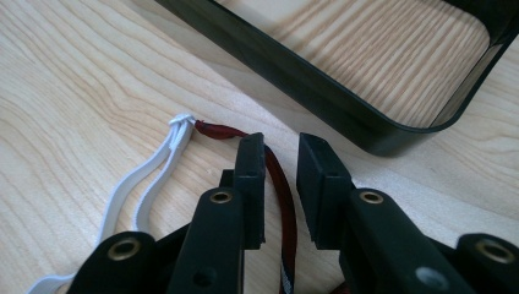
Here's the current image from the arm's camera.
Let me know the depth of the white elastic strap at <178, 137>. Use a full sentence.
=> The distance from the camera to the white elastic strap at <178, 137> comes out to 4.9 inches.
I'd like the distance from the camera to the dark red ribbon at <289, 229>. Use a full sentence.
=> The camera is separated from the dark red ribbon at <289, 229> by 4.4 inches.
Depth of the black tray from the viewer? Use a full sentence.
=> From the viewpoint of this photo, the black tray is 4.3 inches away.
